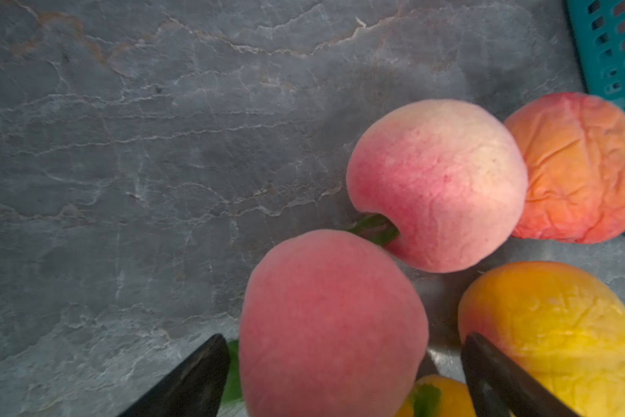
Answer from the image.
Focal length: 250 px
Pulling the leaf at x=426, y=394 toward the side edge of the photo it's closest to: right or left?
right
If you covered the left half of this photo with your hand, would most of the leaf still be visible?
yes
